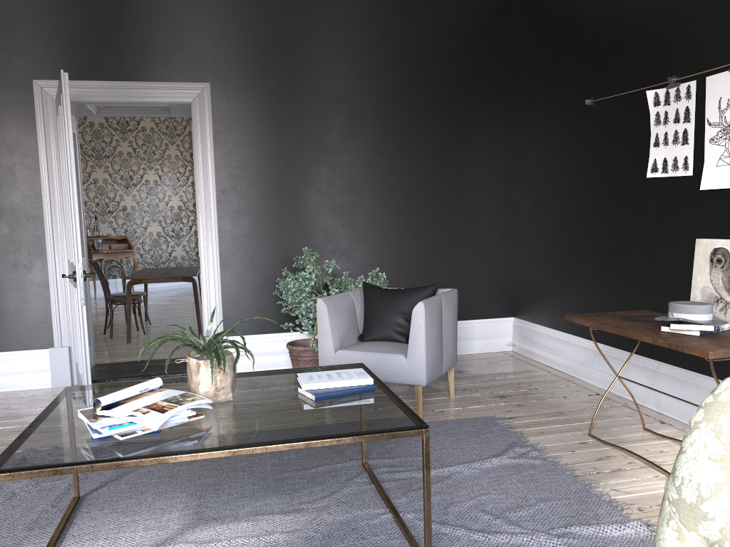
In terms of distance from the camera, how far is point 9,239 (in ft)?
17.0

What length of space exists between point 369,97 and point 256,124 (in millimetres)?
1055

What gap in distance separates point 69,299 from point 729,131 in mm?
4956

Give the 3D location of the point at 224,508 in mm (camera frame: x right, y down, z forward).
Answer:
(-647, 1025, 2905)

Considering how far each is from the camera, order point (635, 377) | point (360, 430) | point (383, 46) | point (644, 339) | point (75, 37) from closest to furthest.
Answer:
1. point (360, 430)
2. point (644, 339)
3. point (635, 377)
4. point (75, 37)
5. point (383, 46)

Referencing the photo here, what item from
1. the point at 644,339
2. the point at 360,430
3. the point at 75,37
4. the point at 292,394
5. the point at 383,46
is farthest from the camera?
the point at 383,46

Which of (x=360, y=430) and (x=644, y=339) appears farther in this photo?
(x=644, y=339)

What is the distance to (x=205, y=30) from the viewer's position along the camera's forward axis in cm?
537

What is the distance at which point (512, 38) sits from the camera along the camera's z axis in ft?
19.6

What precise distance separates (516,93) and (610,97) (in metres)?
1.54

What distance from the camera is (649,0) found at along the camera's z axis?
13.4 feet

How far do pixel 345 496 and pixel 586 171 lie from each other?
3216 millimetres

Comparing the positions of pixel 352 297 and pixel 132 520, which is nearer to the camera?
pixel 132 520

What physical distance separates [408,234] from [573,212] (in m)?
1.53

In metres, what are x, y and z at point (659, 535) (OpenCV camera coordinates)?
(0.64, 0.54, 1.37)

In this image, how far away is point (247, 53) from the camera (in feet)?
17.9

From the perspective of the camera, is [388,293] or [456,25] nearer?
[388,293]

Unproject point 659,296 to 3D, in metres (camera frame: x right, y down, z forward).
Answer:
(1.93, 0.07, 4.13)

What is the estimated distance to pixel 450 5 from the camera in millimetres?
5820

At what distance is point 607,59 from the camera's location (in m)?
4.54

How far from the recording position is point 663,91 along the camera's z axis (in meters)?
3.99

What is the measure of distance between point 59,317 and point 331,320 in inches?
100

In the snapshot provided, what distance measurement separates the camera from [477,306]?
6147 mm
